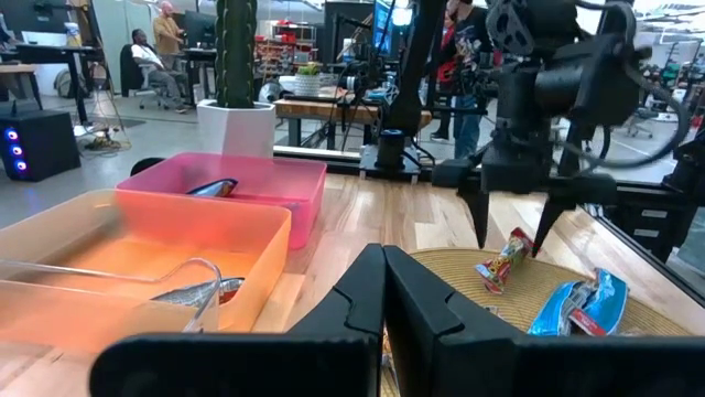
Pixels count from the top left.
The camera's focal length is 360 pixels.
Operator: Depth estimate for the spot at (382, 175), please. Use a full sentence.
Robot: Measured from the camera, the spot at (382, 175) is 0.742 metres away.
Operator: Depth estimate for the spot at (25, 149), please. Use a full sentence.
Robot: Measured from the camera, the spot at (25, 149) is 2.815 metres away.
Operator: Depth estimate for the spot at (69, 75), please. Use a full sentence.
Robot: Measured from the camera, the spot at (69, 75) is 3.824 metres away.
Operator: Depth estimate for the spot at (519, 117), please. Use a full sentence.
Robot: Measured from the camera, the spot at (519, 117) is 0.358 metres away.
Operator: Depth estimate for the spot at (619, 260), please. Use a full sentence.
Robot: Measured from the camera, the spot at (619, 260) is 0.489 metres away.
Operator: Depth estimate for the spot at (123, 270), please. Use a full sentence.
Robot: Measured from the camera, the spot at (123, 270) is 0.397 metres away.
